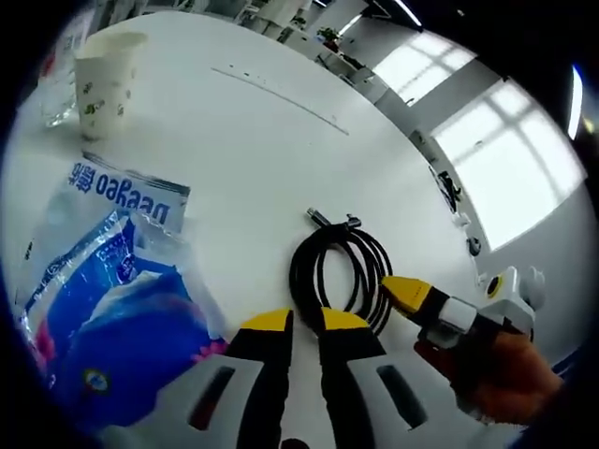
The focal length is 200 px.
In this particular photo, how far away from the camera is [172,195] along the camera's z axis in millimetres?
98

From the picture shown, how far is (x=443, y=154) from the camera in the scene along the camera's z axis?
1896 mm

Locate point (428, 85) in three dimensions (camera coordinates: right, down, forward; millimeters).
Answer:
(1932, -2189, 2097)

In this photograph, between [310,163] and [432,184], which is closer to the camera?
[310,163]

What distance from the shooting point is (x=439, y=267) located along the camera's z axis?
0.39 meters

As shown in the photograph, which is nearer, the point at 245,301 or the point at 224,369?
the point at 224,369

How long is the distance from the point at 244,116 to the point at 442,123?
2.77m

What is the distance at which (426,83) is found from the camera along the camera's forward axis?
2119mm

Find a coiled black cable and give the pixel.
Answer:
(342, 267)

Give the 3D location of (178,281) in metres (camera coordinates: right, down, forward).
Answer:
(-0.054, 0.024, 0.069)

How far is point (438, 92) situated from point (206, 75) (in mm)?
3159

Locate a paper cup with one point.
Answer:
[108,79]

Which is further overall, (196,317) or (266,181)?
(266,181)

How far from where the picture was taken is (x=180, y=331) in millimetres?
67

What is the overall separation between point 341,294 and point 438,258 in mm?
382

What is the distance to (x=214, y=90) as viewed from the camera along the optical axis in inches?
7.60

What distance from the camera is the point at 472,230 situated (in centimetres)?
152.2

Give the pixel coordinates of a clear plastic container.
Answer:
(55, 90)

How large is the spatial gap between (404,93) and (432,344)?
3.61 m

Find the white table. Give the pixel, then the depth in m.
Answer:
(281, 140), 0.222 m

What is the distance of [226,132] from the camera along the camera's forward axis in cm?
17.5
